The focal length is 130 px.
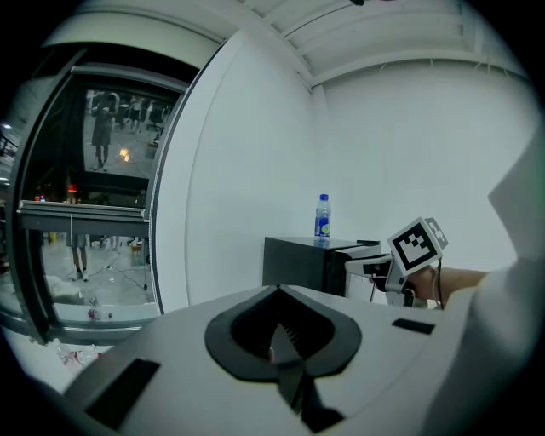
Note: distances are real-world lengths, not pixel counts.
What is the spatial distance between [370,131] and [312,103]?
72.0 cm

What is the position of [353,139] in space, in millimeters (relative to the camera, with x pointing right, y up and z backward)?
(667, 672, -872)

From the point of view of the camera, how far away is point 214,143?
44.7 cm

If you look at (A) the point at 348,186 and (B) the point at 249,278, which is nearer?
(B) the point at 249,278

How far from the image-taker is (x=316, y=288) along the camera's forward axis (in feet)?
1.059

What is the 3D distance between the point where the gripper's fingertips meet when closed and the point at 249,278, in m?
0.525

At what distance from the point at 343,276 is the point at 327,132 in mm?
1229

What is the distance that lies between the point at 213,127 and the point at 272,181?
15.02 inches

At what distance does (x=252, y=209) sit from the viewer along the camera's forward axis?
584mm

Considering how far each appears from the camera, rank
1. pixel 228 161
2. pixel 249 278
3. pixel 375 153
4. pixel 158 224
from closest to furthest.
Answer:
pixel 158 224, pixel 228 161, pixel 249 278, pixel 375 153

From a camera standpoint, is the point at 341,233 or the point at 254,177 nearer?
the point at 254,177

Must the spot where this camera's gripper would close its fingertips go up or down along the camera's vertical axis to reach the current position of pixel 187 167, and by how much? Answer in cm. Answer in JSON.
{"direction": "up", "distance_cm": 23.0}

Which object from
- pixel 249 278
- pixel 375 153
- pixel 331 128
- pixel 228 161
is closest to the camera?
pixel 228 161

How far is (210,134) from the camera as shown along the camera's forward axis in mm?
433

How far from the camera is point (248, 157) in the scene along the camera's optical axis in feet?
1.843

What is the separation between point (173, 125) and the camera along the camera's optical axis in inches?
13.39

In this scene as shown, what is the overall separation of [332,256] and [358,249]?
3.46 inches

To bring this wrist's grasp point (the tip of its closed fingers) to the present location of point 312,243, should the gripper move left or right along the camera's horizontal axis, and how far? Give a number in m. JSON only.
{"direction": "right", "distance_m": 0.116}

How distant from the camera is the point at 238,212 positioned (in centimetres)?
53.5

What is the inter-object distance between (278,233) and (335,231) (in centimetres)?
52.4

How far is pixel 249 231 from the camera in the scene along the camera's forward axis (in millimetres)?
574

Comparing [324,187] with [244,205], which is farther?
[324,187]

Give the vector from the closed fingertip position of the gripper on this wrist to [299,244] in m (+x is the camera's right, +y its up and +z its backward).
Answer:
(0.073, -0.029, -0.292)

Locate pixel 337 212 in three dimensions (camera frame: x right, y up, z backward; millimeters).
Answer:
(503, 54, -956)

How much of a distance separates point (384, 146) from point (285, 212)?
0.919 metres

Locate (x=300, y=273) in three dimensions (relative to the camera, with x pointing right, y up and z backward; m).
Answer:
(0.083, -0.173, -0.384)

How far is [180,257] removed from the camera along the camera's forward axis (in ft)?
1.178
